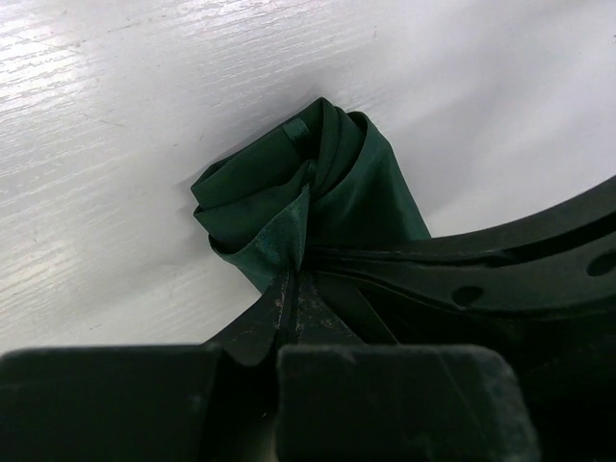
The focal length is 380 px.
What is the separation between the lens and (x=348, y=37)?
0.519 ft

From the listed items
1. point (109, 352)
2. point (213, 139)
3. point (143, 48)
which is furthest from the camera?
point (213, 139)

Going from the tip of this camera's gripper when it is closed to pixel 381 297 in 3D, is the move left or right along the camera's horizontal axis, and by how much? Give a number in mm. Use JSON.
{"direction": "right", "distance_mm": 28}

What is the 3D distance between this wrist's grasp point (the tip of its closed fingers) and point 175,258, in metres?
0.058

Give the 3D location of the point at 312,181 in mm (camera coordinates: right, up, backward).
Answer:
(1, 22, -151)

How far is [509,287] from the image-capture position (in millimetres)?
93

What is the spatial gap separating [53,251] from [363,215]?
0.417 feet

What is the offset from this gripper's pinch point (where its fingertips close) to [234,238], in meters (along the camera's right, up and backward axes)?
(-0.025, 0.015, -0.003)

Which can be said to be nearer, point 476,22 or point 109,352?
point 109,352

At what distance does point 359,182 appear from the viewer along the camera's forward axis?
160mm

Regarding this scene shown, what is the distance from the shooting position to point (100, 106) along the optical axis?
0.435 ft

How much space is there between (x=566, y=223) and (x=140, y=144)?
0.143 m

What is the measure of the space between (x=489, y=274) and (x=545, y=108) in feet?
0.575

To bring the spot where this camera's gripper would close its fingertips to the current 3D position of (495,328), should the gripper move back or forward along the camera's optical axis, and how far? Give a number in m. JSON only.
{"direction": "back", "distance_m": 0.058}

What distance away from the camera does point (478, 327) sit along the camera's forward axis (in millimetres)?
95

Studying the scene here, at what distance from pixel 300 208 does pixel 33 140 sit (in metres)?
0.096

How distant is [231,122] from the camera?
0.503 ft

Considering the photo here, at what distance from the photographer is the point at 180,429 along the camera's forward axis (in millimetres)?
30

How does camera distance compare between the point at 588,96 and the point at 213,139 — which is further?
the point at 588,96

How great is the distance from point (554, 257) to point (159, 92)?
13.7 centimetres

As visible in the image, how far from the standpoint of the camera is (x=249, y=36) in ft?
0.469

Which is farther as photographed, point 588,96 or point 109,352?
point 588,96

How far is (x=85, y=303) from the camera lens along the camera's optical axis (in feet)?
0.522

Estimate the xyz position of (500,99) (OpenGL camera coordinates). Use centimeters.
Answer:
(10.5, 7.5, -20.6)

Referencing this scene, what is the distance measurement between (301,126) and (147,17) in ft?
0.215

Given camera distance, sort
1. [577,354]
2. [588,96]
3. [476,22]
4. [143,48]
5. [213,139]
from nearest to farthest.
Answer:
[577,354] < [143,48] < [213,139] < [476,22] < [588,96]

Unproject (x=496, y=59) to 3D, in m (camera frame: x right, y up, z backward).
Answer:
(0.096, 0.092, -0.194)
